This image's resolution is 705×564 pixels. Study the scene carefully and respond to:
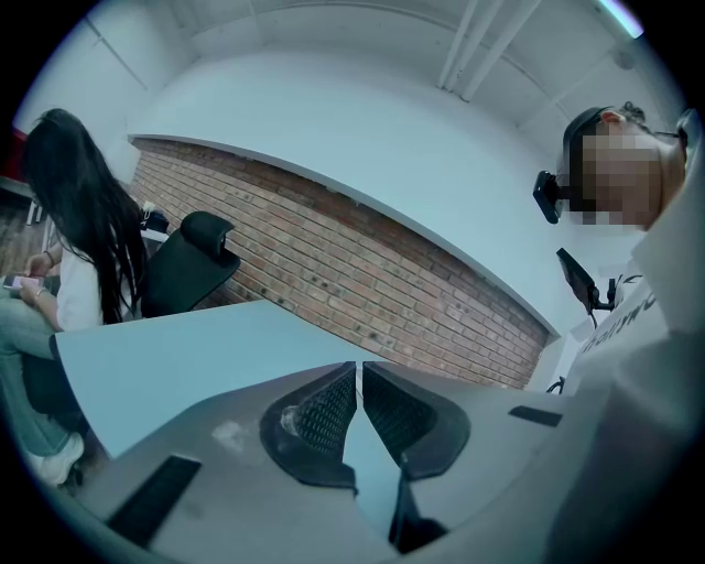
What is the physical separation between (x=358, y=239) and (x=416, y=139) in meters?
0.698

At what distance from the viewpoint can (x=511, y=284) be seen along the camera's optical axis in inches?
30.32

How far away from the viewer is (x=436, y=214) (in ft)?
2.455

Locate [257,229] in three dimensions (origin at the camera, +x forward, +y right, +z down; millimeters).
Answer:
(819, -547, -293)

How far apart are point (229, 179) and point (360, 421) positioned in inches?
54.09

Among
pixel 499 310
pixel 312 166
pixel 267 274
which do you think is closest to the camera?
pixel 312 166

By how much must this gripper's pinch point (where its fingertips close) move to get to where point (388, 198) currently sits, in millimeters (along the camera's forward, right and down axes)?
(624, 144, -451)

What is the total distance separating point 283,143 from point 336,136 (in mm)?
291

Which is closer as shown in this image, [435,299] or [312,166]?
[312,166]

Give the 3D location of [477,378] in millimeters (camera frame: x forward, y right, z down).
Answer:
(882, 816, 647)

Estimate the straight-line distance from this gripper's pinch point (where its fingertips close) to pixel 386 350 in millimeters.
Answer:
815

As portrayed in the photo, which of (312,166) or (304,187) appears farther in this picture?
(304,187)

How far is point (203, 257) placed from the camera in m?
0.567

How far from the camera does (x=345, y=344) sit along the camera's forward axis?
2.577ft

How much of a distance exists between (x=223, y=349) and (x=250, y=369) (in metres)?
0.083

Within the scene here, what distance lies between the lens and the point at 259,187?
0.824 meters

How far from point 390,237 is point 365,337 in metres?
0.549

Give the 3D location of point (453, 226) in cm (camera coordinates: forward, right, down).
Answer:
(75.3, 49.2, -28.6)

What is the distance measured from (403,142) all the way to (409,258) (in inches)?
26.03

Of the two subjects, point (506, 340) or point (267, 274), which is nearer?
point (267, 274)

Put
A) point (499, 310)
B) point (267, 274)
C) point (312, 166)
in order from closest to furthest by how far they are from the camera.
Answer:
1. point (312, 166)
2. point (267, 274)
3. point (499, 310)

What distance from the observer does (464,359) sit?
2.880 feet

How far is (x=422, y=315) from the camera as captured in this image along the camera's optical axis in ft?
2.841

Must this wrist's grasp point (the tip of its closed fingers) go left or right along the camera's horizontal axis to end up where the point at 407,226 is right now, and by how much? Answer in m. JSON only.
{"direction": "right", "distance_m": 0.255}

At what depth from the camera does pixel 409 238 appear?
0.872m

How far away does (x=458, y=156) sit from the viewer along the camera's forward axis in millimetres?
769

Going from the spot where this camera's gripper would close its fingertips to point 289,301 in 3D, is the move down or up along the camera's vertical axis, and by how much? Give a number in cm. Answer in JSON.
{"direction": "down", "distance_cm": 4.4}
